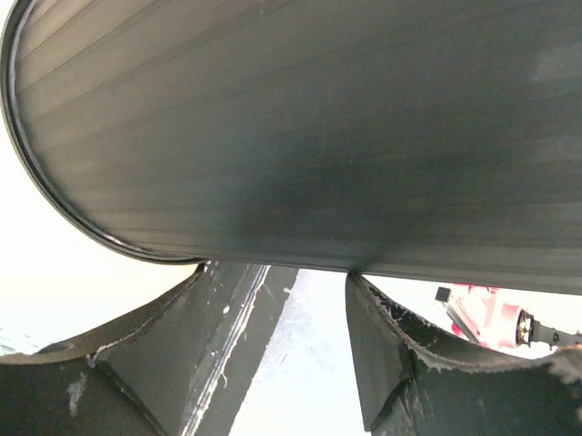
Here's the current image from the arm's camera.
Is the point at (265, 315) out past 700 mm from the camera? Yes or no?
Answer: No
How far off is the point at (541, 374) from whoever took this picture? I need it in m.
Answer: The point at (541, 374) sits 0.038 m from the camera.
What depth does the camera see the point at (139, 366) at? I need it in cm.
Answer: Measured from the camera, the point at (139, 366) is 8.0 cm away.
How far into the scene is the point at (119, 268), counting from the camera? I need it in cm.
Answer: From where the picture was taken, the point at (119, 268) is about 25.9 cm away.
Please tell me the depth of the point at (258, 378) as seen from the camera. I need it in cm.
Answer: The point at (258, 378) lies at roughly 36.4 cm from the camera.
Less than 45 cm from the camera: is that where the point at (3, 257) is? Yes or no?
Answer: Yes
